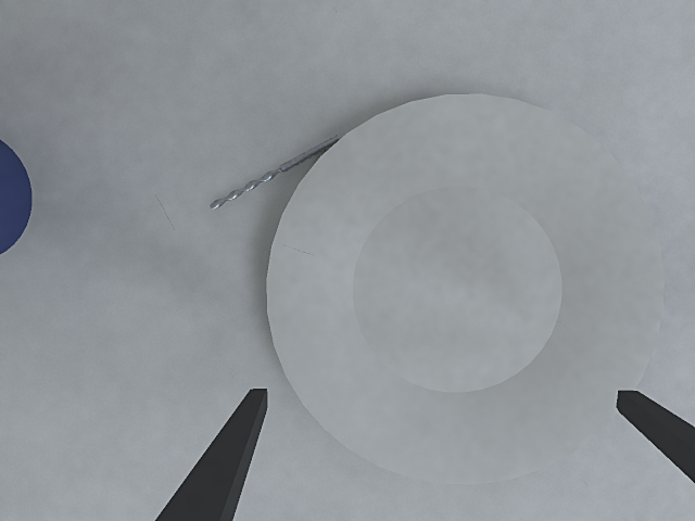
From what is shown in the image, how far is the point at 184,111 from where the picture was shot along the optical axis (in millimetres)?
196

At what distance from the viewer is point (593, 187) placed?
17.9 centimetres

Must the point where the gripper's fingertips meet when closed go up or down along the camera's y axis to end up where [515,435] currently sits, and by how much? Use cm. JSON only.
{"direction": "down", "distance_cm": 2.8}

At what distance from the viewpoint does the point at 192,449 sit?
0.680 ft

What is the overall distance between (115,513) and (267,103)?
191 mm

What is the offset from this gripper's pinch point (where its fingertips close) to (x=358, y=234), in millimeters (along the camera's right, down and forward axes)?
(-24, -52, 47)

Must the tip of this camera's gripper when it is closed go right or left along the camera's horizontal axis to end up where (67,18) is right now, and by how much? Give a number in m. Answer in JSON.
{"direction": "left", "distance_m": 0.144}

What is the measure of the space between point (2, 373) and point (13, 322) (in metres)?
0.024

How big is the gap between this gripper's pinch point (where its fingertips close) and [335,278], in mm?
67

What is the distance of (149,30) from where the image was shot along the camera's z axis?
0.195m

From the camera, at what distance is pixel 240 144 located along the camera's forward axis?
0.197 metres

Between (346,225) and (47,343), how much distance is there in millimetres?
141

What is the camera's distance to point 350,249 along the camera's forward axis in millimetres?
192

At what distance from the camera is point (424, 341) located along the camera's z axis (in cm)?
19.5

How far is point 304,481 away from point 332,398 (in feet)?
0.151

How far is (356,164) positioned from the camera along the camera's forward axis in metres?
0.182

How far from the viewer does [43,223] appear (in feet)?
0.664

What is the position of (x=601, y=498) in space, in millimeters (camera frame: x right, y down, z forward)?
(108, 101, 201)

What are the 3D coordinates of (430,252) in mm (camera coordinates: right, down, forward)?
(34, -3, 193)

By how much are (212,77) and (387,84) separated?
2.82 inches

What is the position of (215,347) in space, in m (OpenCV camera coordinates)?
(-0.057, 0.037, 0.203)

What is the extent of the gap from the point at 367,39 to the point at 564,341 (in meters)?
0.145
